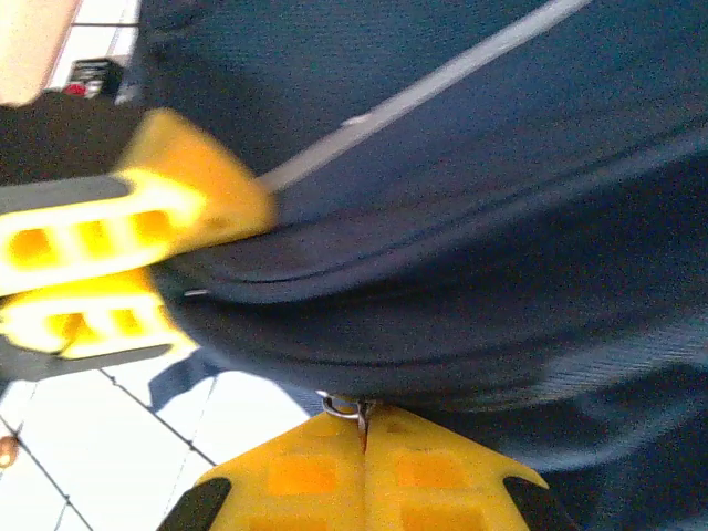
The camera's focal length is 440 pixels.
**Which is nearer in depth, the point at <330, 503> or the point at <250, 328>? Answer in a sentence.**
Of the point at <330, 503> and the point at <250, 328>, the lower depth value goes to the point at <330, 503>.

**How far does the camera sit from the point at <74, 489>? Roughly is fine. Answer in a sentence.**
The point at <74, 489> sits 34 cm from the camera.

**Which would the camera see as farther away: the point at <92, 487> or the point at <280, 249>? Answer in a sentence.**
Of the point at <92, 487> and the point at <280, 249>, the more remote from the camera is the point at <92, 487>.

